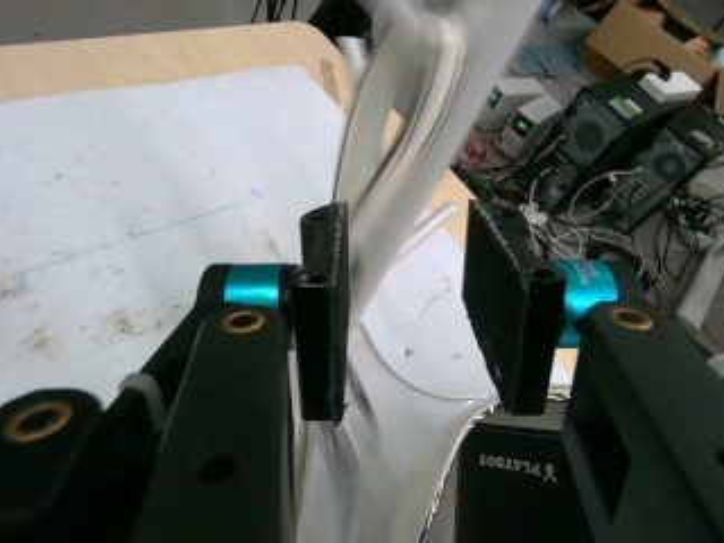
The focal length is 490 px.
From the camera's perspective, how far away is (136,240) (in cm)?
29.3

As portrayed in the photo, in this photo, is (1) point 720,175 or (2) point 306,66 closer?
(2) point 306,66

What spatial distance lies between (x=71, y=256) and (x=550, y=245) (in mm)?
1345

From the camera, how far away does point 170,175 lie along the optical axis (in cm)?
32.9

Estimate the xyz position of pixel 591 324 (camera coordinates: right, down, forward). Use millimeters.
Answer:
(34, 8, 73)

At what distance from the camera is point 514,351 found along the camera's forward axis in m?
0.088

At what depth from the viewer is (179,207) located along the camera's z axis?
0.317 meters

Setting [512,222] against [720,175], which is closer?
[512,222]

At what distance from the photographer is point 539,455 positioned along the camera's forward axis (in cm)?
18.1

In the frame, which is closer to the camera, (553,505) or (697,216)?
(553,505)

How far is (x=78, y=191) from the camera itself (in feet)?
0.986

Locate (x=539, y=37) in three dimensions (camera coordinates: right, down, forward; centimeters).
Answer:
(83.5, -110.1, 228.5)

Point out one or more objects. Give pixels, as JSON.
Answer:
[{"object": "white stand", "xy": [399, 145]}]

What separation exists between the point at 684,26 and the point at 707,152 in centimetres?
119.7

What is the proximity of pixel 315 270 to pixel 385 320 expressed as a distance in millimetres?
228

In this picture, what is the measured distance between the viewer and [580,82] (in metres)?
2.106

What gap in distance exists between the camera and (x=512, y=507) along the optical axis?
0.604 ft

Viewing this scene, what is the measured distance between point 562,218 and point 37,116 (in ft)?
4.697
